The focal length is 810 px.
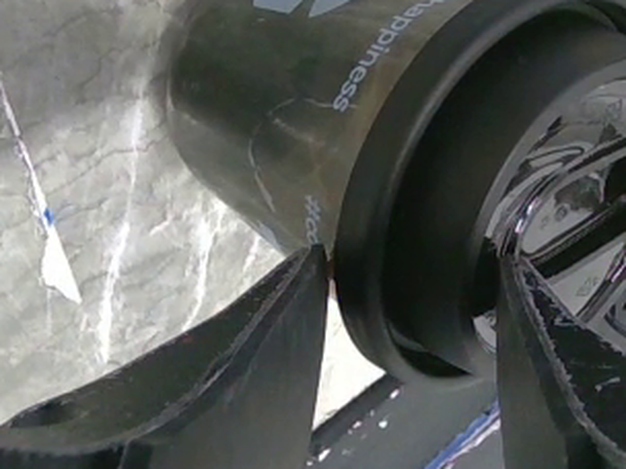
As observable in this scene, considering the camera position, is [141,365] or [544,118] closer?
[141,365]

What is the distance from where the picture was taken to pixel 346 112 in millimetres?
145

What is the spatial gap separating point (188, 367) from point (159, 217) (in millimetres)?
134

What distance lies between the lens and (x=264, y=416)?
0.10 m

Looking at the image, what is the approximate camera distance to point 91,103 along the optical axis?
19.8cm

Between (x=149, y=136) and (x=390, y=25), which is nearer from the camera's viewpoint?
(x=390, y=25)

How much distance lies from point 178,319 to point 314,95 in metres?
0.11

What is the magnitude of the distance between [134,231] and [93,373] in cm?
4.2

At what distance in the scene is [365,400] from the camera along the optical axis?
323 millimetres

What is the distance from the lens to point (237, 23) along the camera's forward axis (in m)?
0.18

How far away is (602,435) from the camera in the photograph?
0.225ft

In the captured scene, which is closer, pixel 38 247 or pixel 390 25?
pixel 390 25

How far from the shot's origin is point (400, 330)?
147 mm

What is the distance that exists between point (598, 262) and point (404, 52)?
62mm

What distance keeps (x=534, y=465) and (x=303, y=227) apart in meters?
0.08

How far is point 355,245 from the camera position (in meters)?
0.14

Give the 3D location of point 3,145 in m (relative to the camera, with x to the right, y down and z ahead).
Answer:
(-0.068, -0.020, 0.189)

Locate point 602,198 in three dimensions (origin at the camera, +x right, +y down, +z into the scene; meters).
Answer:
(0.059, -0.007, 0.159)

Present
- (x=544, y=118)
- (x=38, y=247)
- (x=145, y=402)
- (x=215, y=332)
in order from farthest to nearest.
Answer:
(x=38, y=247)
(x=544, y=118)
(x=215, y=332)
(x=145, y=402)

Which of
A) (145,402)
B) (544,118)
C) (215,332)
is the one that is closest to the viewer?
(145,402)

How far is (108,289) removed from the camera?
22.3 centimetres

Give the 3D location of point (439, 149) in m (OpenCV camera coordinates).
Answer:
(0.021, -0.014, 0.133)

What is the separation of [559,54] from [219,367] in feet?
0.26
